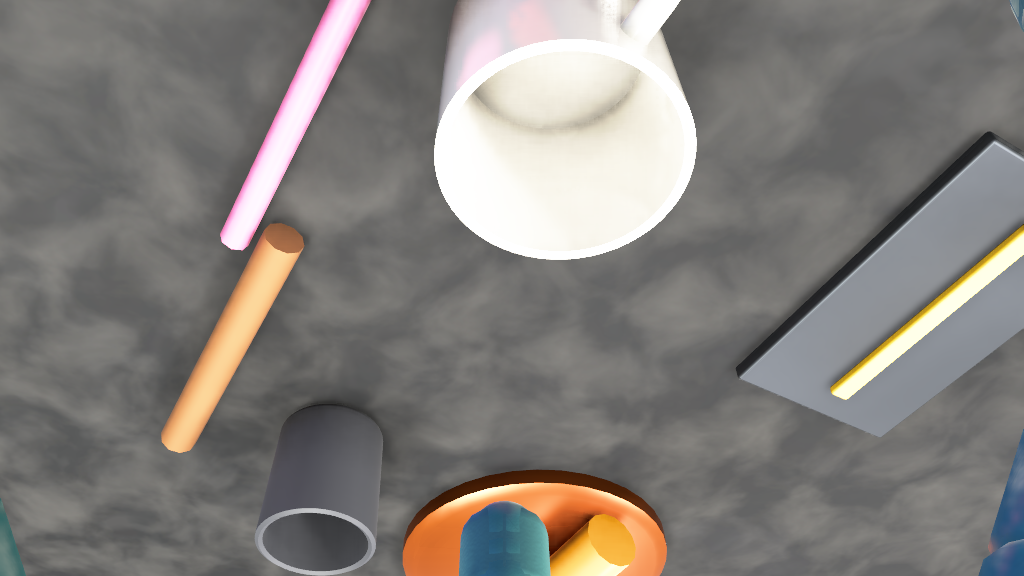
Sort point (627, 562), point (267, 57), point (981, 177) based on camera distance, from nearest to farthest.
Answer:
point (267, 57) < point (981, 177) < point (627, 562)

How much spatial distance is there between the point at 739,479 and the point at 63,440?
41.5cm

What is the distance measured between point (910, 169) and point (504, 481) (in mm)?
296

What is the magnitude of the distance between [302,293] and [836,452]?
33.9 cm

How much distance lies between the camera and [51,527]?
609mm

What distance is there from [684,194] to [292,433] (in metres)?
0.253

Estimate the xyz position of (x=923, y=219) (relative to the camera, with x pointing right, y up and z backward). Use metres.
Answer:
(0.196, 0.033, -0.441)

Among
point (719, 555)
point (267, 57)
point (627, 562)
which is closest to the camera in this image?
point (267, 57)

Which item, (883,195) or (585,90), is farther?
(883,195)

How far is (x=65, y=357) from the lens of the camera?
503mm

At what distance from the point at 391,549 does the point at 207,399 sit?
198mm

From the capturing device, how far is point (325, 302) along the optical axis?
480 mm

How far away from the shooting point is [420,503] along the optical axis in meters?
0.599

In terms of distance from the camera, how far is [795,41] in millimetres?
386

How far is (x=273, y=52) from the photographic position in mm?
385

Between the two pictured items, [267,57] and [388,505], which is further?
[388,505]

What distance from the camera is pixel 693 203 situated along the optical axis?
1.449 feet

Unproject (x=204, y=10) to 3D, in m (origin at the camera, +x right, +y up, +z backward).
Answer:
(-0.124, 0.112, -0.372)

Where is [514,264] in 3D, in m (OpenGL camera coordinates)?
(0.001, 0.012, -0.465)

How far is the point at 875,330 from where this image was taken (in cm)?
49.0

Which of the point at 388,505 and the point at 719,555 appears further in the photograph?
the point at 719,555

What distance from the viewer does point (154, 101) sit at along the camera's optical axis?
1.309 feet

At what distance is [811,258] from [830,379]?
0.284ft
